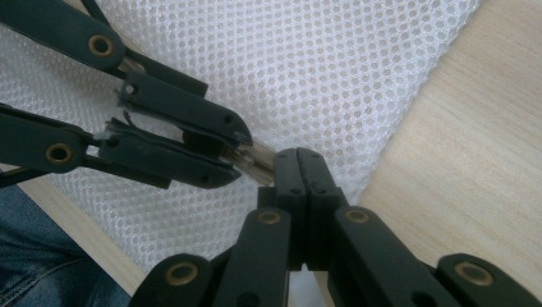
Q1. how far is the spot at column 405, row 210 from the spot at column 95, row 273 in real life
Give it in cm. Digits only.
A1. 24.3

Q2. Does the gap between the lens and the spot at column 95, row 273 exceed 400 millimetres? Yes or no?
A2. No.

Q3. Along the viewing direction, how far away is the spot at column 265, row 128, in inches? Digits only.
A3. 4.5

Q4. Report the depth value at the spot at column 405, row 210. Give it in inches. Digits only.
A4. 4.2

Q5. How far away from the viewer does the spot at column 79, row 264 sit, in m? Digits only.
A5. 0.224

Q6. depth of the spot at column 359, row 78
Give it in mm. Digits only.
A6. 107

